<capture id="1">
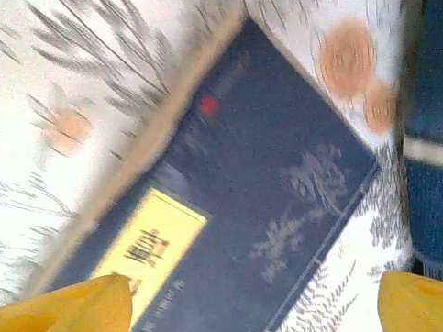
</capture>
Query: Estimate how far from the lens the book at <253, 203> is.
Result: 17.4 cm.
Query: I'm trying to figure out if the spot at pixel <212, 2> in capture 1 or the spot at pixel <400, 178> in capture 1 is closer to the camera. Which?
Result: The spot at pixel <212, 2> in capture 1.
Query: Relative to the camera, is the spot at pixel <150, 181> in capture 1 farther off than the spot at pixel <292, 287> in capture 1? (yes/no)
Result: No.
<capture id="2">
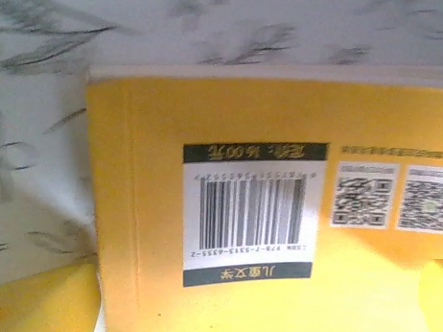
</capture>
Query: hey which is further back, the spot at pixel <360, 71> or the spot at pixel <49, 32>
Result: The spot at pixel <360, 71>.
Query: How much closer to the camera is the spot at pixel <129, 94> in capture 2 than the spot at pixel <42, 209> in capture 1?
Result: 6.6 cm.
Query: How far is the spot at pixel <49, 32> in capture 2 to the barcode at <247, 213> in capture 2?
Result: 6.0 cm.
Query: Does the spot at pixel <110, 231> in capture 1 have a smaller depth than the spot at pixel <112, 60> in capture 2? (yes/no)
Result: No.
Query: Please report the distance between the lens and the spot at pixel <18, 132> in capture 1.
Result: 13.5 cm.
